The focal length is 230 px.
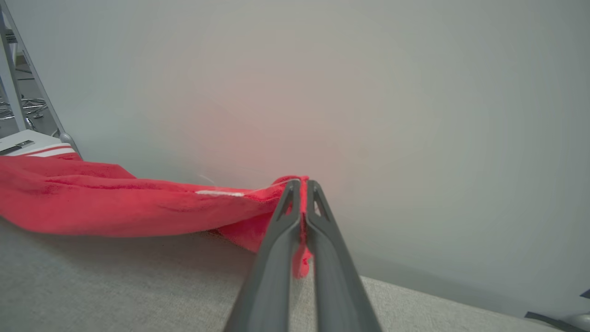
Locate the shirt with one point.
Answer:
(115,204)

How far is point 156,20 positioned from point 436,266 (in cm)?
58.3

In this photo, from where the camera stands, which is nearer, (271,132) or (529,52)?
(529,52)

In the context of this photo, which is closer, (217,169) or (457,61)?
(457,61)

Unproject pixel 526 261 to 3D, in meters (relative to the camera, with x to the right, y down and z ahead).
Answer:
(0.341, 0.140, 0.314)

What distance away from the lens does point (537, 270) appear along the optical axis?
316 millimetres

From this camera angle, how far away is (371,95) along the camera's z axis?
276 mm

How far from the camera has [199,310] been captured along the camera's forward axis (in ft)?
0.57

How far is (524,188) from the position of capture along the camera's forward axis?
0.27 m

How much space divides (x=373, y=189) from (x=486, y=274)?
233mm

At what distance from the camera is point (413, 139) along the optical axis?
285 mm

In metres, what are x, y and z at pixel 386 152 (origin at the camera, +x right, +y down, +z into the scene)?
(0.126, -0.018, 0.305)

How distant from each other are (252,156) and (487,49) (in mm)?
331

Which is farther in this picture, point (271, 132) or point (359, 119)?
point (271, 132)

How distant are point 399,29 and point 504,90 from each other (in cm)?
12.7

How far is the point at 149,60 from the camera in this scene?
36.4cm

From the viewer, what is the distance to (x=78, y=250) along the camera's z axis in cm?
20.3

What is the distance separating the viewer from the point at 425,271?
1.254 feet
